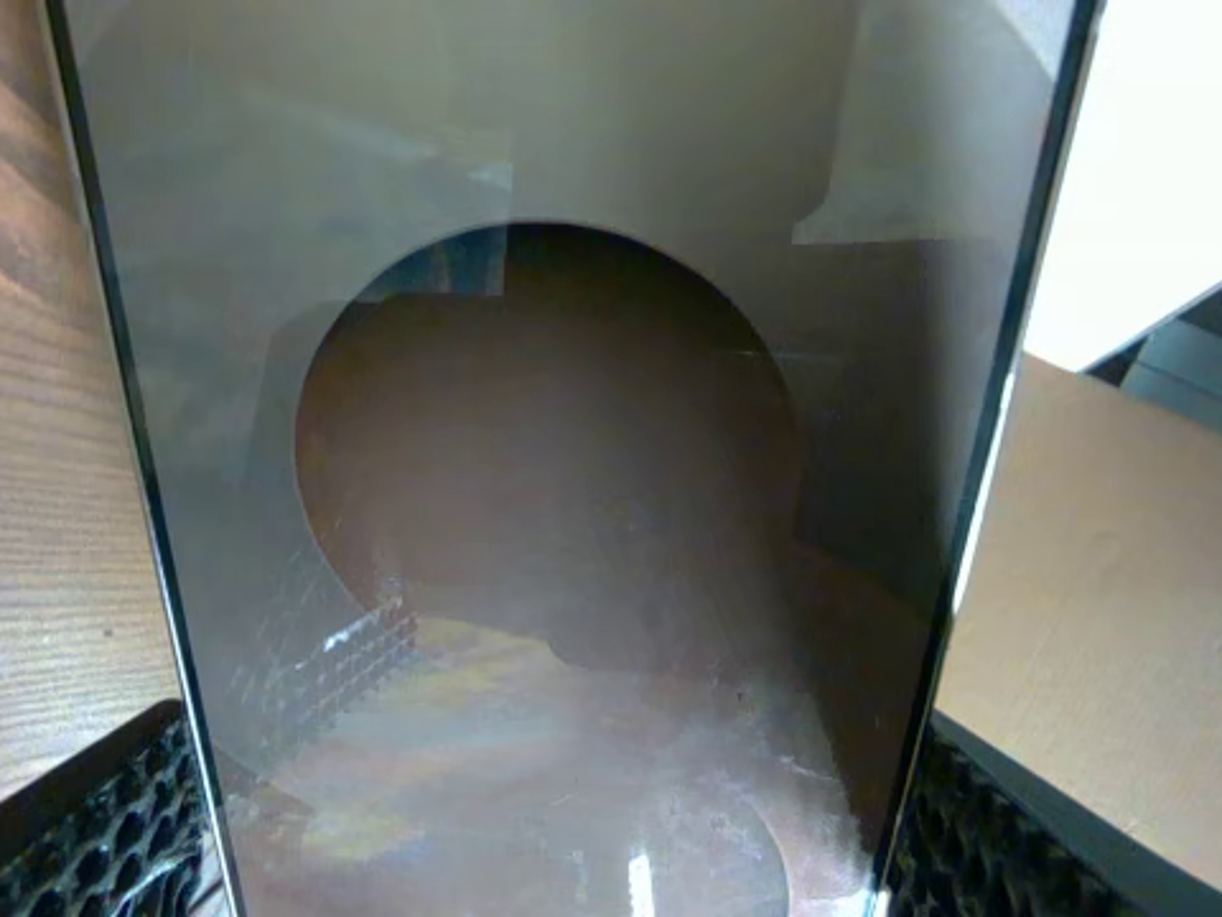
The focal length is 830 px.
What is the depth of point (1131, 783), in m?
0.730
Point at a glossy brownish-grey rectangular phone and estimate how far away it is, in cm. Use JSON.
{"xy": [566, 263], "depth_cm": 7.0}
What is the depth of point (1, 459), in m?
0.214
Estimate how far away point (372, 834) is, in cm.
9.3
